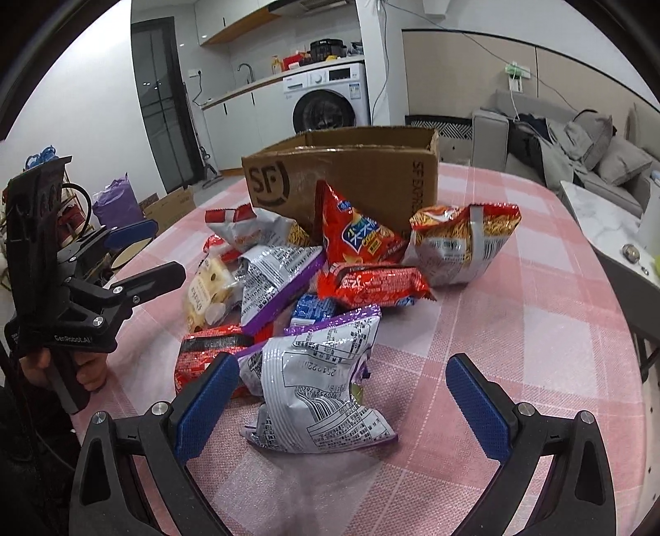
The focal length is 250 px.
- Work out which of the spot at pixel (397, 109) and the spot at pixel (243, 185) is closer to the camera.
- The spot at pixel (243, 185)
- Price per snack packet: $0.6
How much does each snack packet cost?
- $0.6 each
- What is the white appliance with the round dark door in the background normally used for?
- It is normally used for washing clothes.
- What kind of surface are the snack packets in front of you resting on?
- They are on a table covered with a pink and white checked cloth.
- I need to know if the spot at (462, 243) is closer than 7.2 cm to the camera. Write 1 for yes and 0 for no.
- 0
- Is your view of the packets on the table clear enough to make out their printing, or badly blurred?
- The view is fairly clear, and much of the printing on the packets can be made out.
